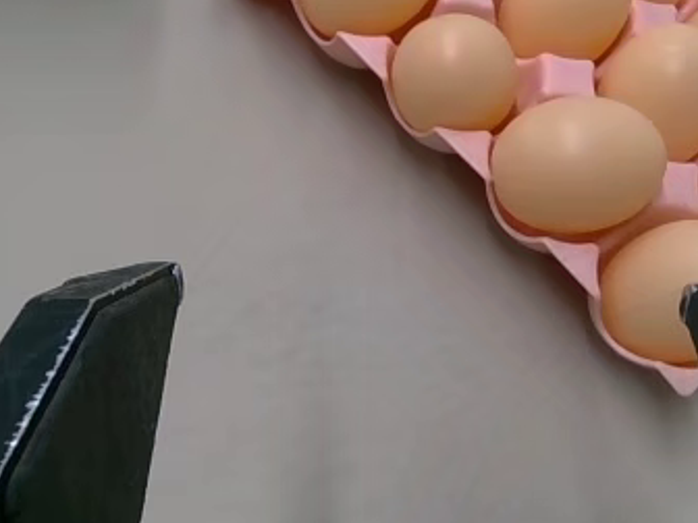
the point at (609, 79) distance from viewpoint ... 0.255 m.
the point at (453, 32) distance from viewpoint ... 0.242 m.
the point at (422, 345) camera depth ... 0.244 m.
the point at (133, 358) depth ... 0.085 m.
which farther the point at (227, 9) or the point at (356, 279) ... The point at (227, 9).
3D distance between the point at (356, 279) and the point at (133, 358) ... 0.169 m.
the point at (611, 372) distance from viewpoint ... 0.248 m.
